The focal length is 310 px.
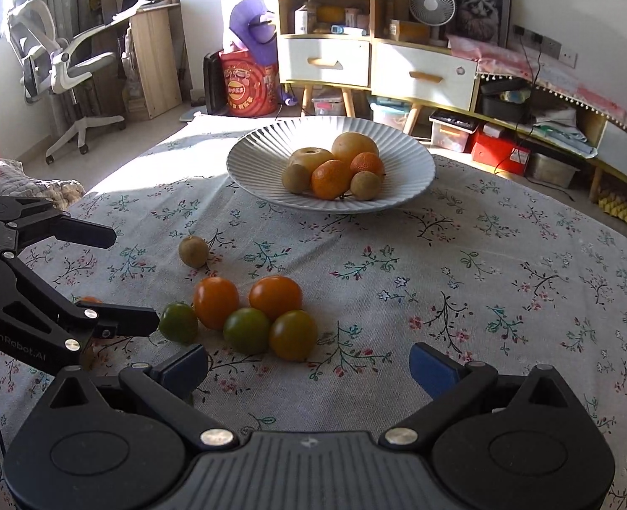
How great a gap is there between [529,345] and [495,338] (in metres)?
0.031

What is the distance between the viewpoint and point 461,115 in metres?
1.002

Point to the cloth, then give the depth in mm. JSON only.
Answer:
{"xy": [521, 261], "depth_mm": 241}

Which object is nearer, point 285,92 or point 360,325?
point 360,325

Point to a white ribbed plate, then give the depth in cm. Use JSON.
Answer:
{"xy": [260, 156], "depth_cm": 32.3}

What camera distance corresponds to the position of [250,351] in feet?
0.597

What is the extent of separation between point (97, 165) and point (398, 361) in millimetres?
1534

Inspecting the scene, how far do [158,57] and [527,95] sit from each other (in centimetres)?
184.5

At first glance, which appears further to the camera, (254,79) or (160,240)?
(254,79)

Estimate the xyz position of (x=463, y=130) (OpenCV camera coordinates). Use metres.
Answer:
(0.543, -0.459, 0.979)

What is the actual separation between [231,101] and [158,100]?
0.598 meters

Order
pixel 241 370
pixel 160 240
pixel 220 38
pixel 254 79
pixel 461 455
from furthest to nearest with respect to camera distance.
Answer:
1. pixel 220 38
2. pixel 254 79
3. pixel 160 240
4. pixel 241 370
5. pixel 461 455

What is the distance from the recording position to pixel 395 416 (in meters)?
0.154

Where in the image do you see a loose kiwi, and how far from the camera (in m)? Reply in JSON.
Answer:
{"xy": [194, 251], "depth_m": 0.230}

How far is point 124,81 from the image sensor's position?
1.404m

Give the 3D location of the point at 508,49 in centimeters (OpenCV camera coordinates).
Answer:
(78.2, -84.0, 86.5)

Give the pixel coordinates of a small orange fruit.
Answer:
[88,299]

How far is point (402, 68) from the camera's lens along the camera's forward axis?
37.09 inches

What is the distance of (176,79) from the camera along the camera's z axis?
5.236 feet

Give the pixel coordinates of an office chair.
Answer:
(63, 67)

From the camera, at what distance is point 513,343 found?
0.184 metres

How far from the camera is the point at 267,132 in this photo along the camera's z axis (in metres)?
0.348
